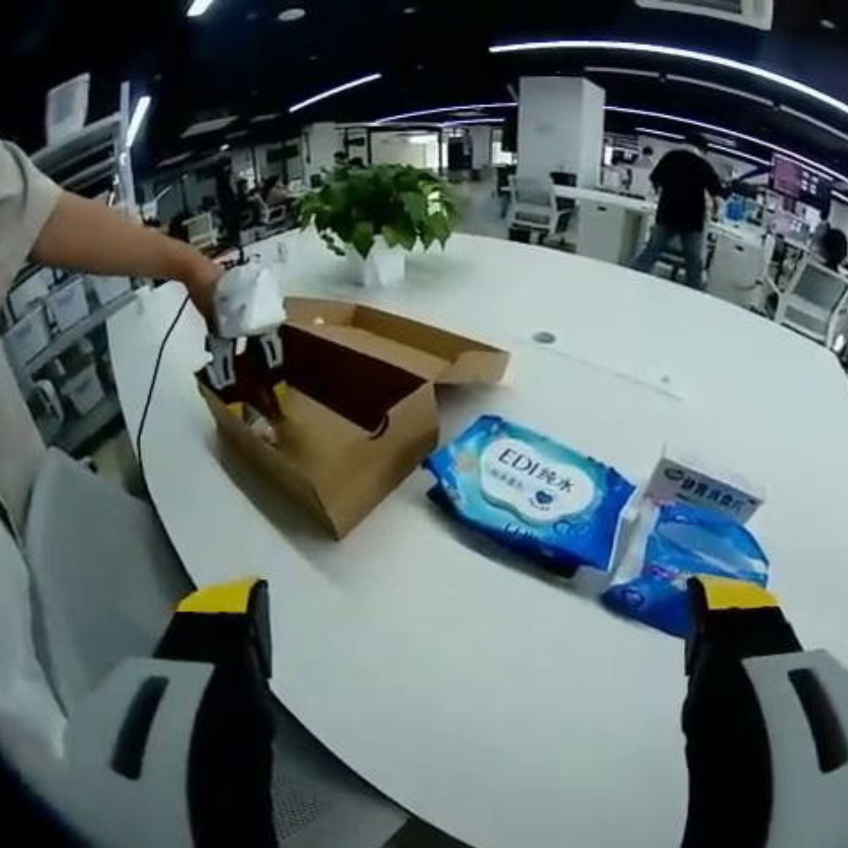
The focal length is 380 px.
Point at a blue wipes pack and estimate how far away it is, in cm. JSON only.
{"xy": [552, 502], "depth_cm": 31.1}
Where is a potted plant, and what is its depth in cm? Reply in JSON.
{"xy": [370, 212], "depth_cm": 66.9}
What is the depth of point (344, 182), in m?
0.615
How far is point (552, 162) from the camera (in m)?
4.455
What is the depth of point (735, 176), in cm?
397.5
